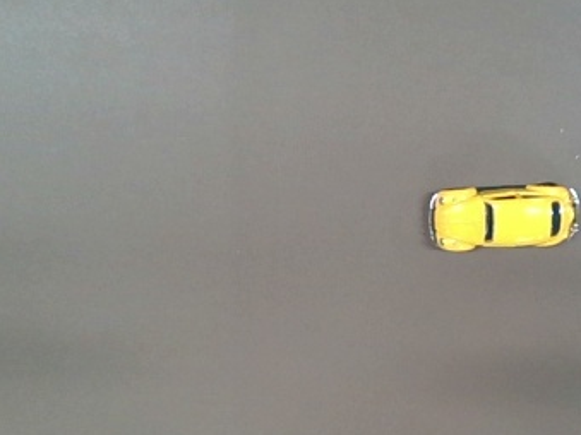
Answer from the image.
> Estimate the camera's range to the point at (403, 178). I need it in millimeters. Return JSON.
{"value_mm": 517}
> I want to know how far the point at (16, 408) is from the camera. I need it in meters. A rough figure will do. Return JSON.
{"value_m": 0.58}
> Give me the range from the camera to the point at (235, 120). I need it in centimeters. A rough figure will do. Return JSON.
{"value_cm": 52}
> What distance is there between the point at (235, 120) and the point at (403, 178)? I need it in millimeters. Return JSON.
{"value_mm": 136}
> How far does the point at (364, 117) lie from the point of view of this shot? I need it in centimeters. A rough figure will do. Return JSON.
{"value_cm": 51}
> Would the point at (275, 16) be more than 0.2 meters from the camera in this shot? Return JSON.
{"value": true}
